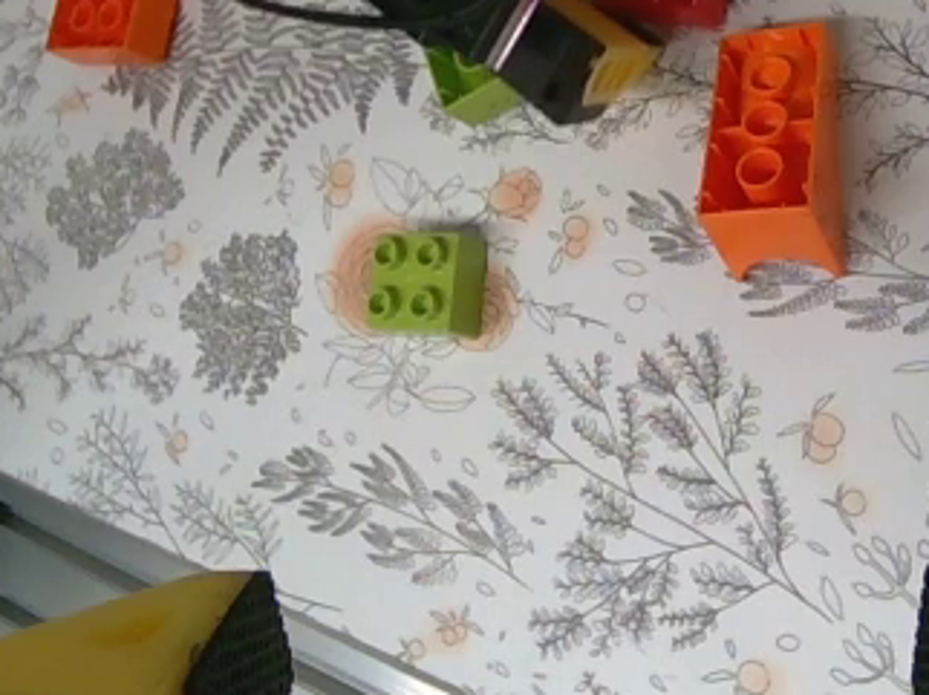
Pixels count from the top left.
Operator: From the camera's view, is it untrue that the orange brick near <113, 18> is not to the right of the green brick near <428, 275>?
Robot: No.
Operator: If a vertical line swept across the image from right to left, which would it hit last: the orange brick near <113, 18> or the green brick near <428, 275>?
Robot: The orange brick.
